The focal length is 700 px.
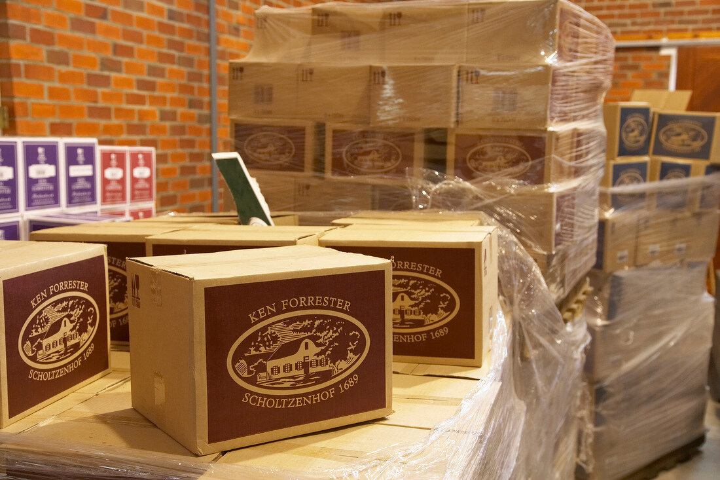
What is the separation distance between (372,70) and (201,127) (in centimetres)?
196

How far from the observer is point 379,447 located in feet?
3.61

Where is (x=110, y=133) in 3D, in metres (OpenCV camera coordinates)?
(-1.12, -0.48, 3.18)

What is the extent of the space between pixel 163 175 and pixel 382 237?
2.31 m

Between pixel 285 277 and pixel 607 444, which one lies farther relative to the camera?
pixel 607 444

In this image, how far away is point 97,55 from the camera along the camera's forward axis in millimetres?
3084

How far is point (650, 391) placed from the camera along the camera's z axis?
3.39 meters

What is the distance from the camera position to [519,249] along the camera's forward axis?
1874 mm

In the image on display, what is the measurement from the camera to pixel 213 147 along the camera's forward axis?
13.0 feet

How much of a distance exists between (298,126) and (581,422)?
1.79m

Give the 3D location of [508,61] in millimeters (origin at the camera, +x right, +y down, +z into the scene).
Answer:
(438, -528, 2080)

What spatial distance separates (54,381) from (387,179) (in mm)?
1234

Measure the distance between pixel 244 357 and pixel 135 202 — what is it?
6.21ft

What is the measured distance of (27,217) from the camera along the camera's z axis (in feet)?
6.97

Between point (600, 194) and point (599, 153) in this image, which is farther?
point (600, 194)

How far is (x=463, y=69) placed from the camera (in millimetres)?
2082

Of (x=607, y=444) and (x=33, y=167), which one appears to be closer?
(x=33, y=167)

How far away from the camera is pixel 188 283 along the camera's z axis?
3.34 ft

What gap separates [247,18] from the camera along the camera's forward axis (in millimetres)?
4176

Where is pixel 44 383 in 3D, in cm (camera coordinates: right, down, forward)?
(-55, 25, 122)

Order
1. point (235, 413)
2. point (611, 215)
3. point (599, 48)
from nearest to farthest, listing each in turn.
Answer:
point (235, 413), point (599, 48), point (611, 215)

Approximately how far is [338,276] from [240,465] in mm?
321

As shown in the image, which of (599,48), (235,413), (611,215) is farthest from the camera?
(611,215)
